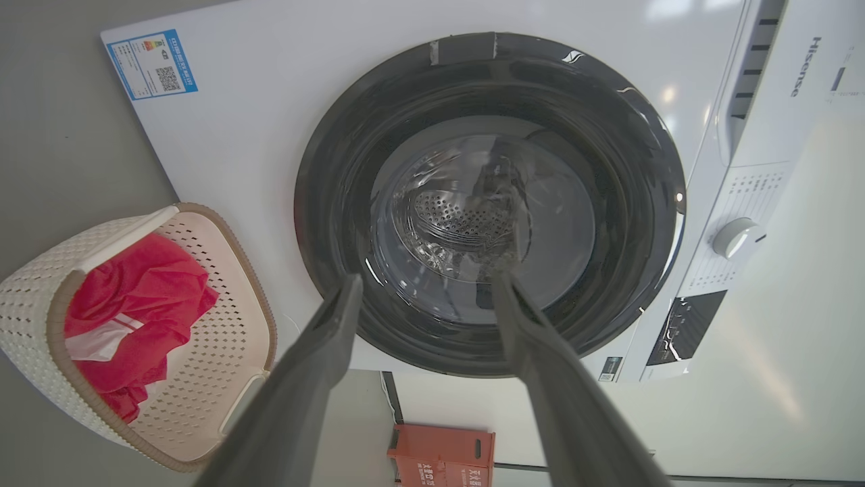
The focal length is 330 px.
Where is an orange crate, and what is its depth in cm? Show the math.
Pixel: (439, 456)
Endpoints: (388, 455), (493, 455)
Size in pixels = 493 - 388 = 105 px
Physical size ≈ 45.2 cm
Distance = focal length * physical size / size in pixels = 330 * 45.2 / 105 = 142.1 cm
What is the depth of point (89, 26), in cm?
39.5
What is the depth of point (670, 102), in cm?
34.0
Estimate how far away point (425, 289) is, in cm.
53.9
